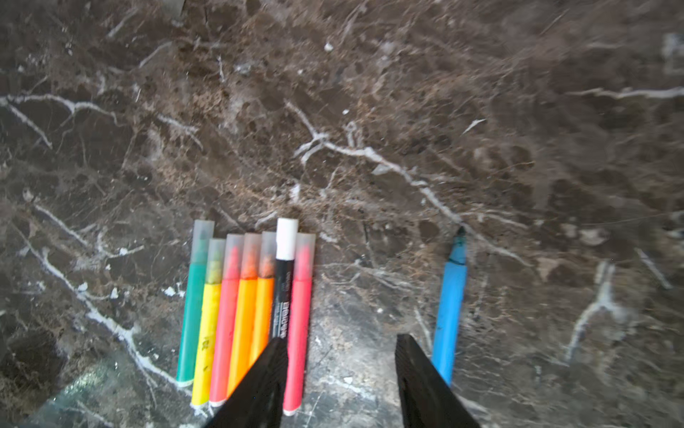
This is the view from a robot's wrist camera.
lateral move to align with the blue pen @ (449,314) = Right by 8 centimetres
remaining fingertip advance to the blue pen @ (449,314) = 6 centimetres
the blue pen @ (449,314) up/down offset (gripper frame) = Down by 5 centimetres
